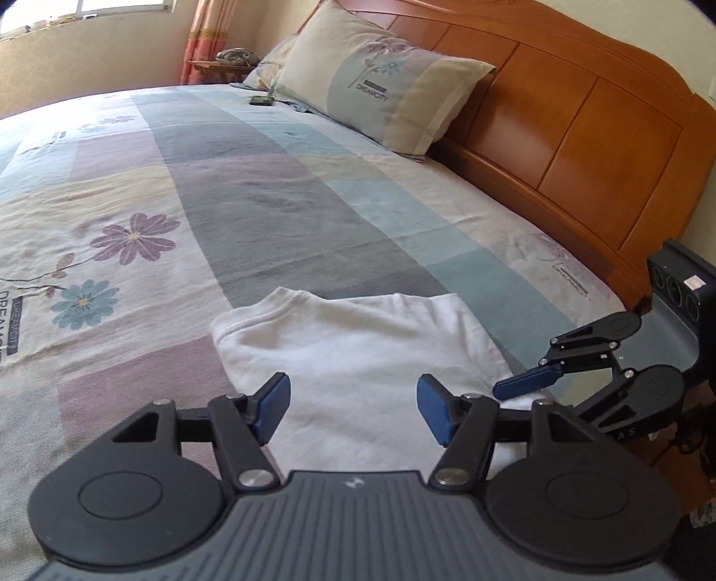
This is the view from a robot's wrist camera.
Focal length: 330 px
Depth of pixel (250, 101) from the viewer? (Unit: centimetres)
The camera is 93.5 cm from pixel (250, 101).
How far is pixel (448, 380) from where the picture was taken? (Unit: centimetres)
Estimated at 24.3 cm.
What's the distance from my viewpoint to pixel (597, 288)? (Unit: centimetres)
It's about 56.6 cm away.
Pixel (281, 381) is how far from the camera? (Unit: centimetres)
Somewhere near 13.0 cm.
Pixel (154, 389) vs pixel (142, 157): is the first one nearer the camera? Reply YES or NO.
YES
